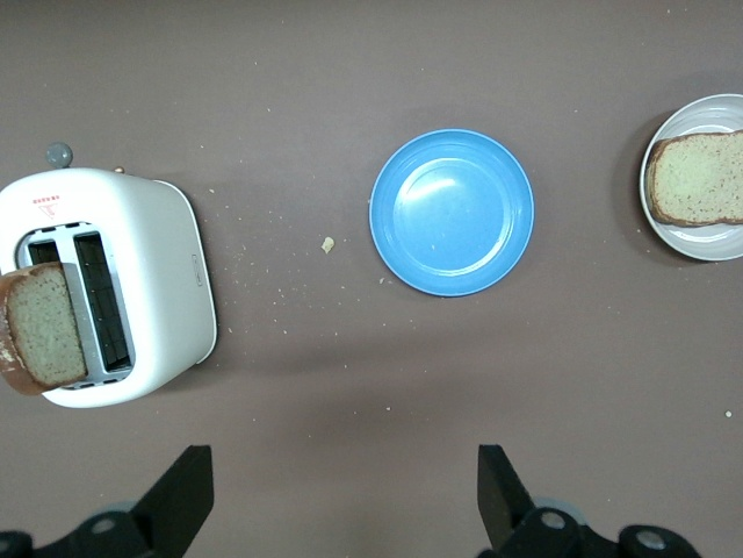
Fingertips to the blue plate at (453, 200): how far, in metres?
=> The blue plate at (453, 200) lies roughly 0.435 m from the fingertips.
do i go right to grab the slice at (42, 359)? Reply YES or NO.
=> NO
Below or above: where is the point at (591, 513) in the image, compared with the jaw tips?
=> In the image, the point at (591, 513) is below the jaw tips.
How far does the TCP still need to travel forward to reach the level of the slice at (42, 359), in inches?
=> Only counting the approach direction, the slice at (42, 359) is forward of the fingertip plane by 7.9 in.
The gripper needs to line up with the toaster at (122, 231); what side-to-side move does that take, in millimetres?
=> Measured sideways from the fingers, the position of the toaster at (122, 231) is 218 mm to the left.
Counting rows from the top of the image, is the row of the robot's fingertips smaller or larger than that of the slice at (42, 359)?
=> The row number is larger for the robot's fingertips.
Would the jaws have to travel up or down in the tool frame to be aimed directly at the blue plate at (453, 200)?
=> In the tool frame, the vertical direction toward the blue plate at (453, 200) is up.
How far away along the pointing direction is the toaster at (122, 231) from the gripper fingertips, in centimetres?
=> The remaining forward travel before the fingers are even with the toaster at (122, 231) is 24.7 cm.
